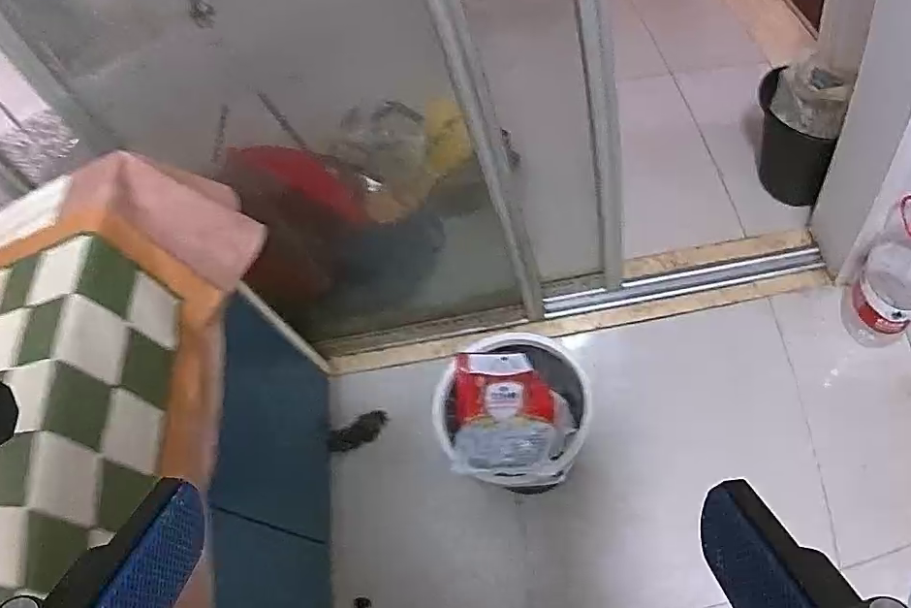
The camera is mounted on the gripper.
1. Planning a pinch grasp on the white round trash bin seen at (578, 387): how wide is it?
24.4 cm.
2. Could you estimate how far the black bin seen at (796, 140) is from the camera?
103.4 cm.
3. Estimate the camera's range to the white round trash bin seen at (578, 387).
90.3 cm.
